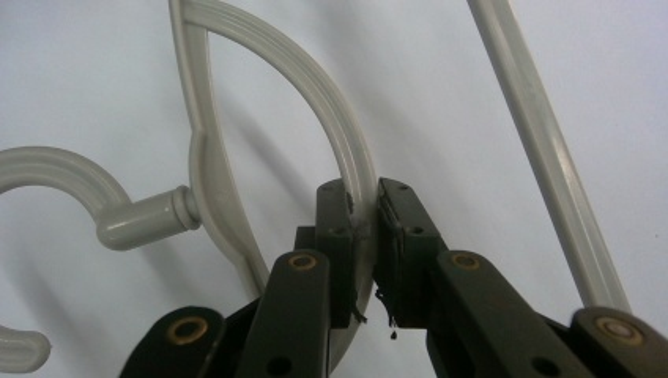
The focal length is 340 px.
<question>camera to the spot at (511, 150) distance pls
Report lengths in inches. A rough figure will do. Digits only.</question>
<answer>7</answer>
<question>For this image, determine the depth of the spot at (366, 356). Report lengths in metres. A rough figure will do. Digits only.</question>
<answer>0.16</answer>
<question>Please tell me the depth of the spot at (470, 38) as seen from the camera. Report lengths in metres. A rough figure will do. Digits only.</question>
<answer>0.19</answer>
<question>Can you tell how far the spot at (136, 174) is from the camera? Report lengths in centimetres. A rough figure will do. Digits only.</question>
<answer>17</answer>
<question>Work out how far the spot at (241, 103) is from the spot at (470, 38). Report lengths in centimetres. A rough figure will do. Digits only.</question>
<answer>13</answer>
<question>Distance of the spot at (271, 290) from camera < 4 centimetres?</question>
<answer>no</answer>
